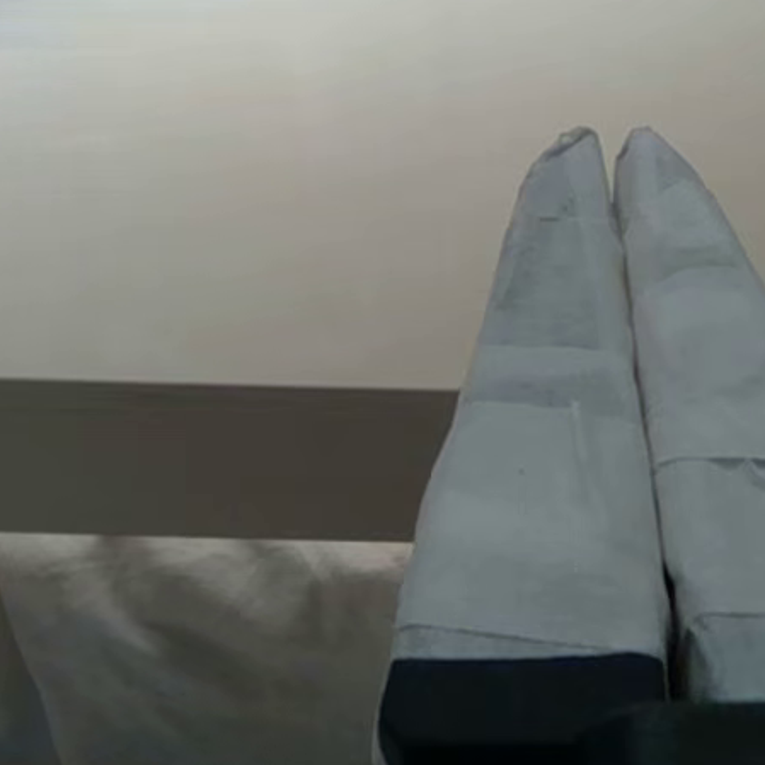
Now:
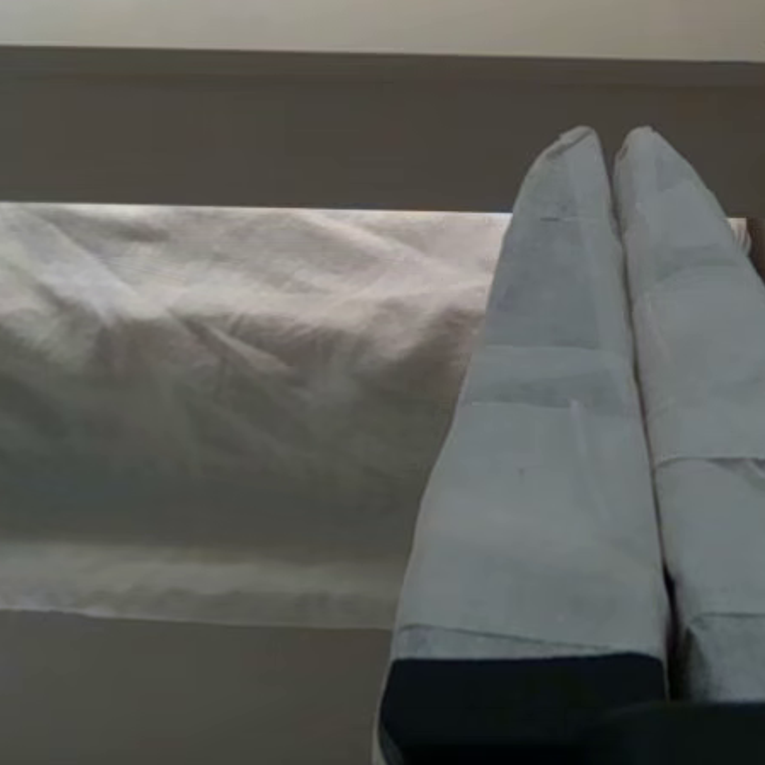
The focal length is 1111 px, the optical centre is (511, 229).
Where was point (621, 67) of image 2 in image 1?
out of view
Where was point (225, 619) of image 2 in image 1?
out of view
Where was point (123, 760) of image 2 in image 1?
out of view
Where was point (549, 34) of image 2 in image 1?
out of view
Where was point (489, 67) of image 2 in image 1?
out of view
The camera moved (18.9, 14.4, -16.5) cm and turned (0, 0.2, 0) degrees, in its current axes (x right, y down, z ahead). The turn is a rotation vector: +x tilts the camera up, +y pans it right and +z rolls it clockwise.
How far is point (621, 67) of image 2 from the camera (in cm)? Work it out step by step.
In image 1: out of view, so can't triangulate
Depth ~ 54.3 cm
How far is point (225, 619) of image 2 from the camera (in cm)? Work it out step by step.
In image 1: out of view, so can't triangulate
Depth ~ 88.2 cm
